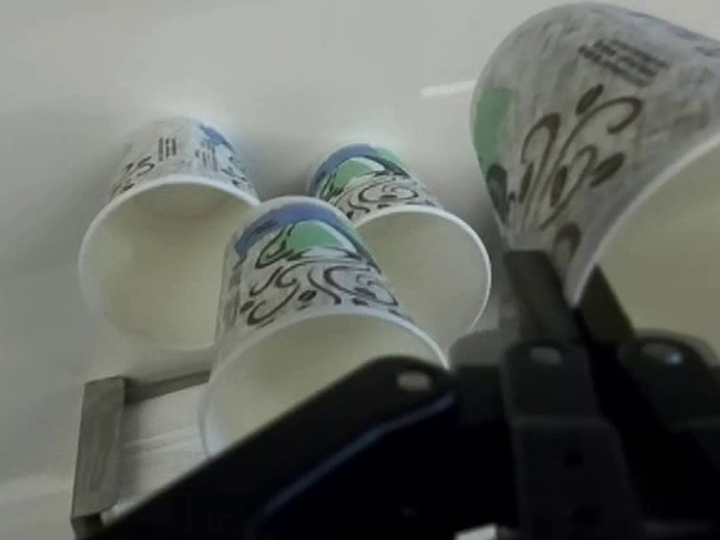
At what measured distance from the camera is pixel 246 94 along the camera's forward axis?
0.493m

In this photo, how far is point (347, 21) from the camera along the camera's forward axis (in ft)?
1.582

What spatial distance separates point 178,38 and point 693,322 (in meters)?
0.337

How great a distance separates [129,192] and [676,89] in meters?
0.287

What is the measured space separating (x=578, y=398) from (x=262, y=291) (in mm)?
227

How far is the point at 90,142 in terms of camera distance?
0.491 meters

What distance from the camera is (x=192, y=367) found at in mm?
577

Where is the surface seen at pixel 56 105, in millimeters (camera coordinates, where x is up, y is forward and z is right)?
(84, 478, -154)

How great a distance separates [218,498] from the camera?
10.1 cm

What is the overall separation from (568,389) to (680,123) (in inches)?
2.17

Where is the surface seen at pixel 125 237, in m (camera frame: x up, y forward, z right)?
(0.017, 0.486, -0.120)

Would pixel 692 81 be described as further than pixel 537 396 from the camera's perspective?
Yes

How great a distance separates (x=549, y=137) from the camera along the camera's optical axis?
7.10 inches

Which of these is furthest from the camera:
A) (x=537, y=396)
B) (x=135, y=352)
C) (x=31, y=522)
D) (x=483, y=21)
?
(x=31, y=522)

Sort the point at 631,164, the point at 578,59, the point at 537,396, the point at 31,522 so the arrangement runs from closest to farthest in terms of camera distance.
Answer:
the point at 537,396 → the point at 631,164 → the point at 578,59 → the point at 31,522

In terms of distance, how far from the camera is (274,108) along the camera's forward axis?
0.500m

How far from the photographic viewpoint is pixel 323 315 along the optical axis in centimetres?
30.8

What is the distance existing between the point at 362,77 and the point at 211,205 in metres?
0.108

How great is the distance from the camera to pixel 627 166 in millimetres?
152

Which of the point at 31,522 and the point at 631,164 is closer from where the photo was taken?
the point at 631,164

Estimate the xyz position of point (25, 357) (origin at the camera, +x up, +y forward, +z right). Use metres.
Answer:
(-0.049, 0.551, -0.191)

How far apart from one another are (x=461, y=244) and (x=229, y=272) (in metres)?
0.120
